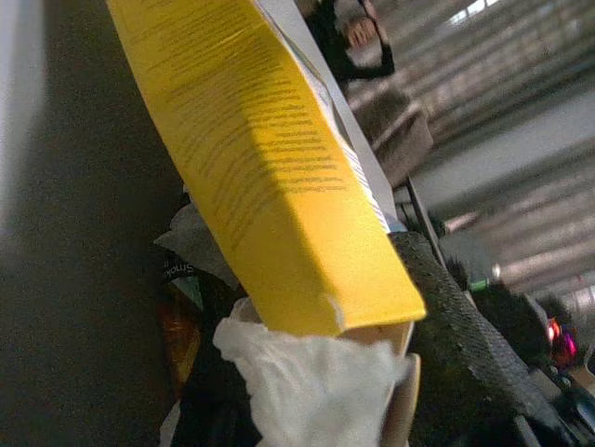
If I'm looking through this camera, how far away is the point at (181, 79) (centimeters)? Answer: 8.3 centimeters
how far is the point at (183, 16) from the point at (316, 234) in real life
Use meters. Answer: 0.068 meters
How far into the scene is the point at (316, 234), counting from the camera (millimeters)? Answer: 57 millimeters
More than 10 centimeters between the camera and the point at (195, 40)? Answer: nope
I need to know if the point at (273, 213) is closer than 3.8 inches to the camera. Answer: yep
